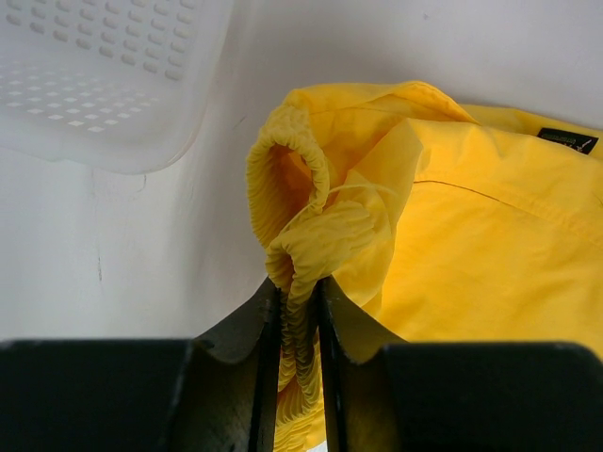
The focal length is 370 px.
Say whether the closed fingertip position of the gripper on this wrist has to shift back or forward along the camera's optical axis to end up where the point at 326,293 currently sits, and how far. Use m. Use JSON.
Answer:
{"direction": "back", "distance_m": 0.041}

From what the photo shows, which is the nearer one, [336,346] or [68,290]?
[336,346]

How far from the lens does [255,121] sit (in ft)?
0.826

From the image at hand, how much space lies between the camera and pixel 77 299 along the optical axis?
1.000 ft

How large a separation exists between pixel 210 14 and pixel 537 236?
25.0 centimetres

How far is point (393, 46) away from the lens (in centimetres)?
24.0

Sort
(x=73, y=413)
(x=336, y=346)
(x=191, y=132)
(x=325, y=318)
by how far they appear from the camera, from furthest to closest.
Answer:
(x=191, y=132)
(x=325, y=318)
(x=336, y=346)
(x=73, y=413)

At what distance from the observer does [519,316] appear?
0.270m

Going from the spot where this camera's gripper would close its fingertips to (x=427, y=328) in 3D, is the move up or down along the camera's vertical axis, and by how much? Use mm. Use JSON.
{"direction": "down", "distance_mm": 54}

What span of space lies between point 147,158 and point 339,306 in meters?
0.102

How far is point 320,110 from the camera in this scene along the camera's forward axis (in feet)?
0.616

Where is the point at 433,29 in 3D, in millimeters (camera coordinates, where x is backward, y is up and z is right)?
(-241, 134, 81)

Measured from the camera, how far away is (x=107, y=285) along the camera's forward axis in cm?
29.9

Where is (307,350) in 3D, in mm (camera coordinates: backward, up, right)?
(-119, -40, -2)

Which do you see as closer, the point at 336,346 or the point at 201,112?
the point at 336,346

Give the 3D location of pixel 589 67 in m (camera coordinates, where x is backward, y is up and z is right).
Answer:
(-0.254, 0.114, 0.194)

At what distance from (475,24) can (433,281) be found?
0.179 metres

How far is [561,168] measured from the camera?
23.6cm

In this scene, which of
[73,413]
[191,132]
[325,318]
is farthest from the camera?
[191,132]

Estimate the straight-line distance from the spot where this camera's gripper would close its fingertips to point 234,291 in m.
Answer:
0.167

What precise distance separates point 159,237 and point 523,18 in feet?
1.004

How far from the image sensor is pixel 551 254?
0.263 metres

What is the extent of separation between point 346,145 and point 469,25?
0.135 metres

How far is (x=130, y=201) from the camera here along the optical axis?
0.895 ft

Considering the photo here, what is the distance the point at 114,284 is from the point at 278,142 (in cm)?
25.2

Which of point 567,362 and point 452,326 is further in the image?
point 452,326

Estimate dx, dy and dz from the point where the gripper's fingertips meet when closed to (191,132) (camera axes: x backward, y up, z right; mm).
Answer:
(-3, 59, -50)
